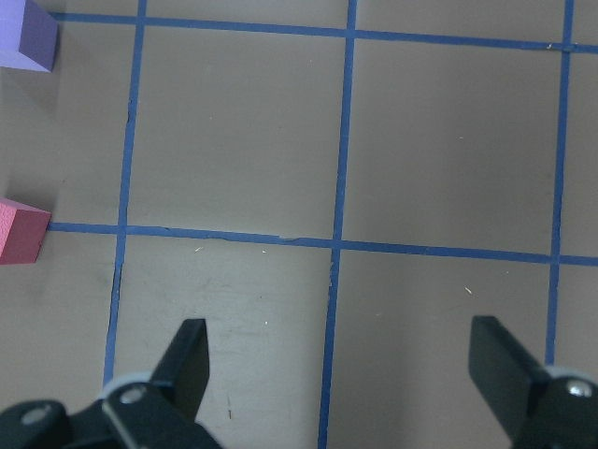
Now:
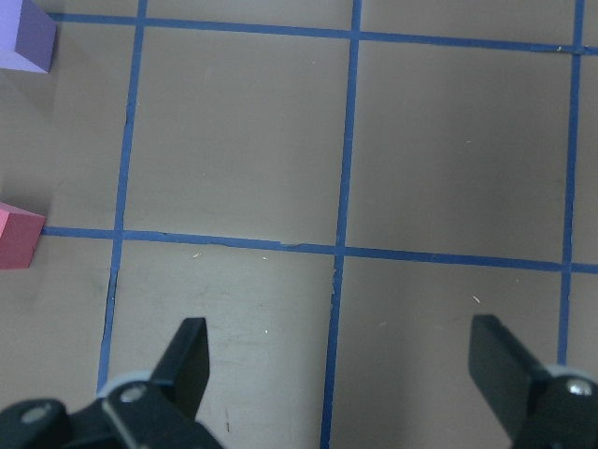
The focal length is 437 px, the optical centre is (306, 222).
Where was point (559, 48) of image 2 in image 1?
[549, 45]
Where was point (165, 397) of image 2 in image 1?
on the gripper
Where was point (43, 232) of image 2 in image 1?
[49, 228]
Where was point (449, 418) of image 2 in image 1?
[442, 404]
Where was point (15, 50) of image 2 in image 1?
[19, 49]
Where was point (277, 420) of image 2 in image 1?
[277, 407]
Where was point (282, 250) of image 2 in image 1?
[281, 244]
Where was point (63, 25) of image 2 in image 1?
[64, 25]
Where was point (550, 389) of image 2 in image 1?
on the gripper
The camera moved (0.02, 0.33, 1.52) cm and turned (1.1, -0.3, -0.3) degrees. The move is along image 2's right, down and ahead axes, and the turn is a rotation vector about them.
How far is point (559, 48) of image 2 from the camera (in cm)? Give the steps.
Same point in image 1: (549, 45)
Lens distortion: small
With the camera's turn undone = (549, 45) rotated by (-1.1, 0.3, 0.3) degrees = (551, 55)
Parallax in x = 551 − 559 = -8 px, too small to triangulate
Estimated depth ≈ 47.3 cm
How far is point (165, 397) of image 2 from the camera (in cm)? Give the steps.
Same point in image 1: it moves with the camera, so can't triangulate
Estimated depth ≈ 10.7 cm
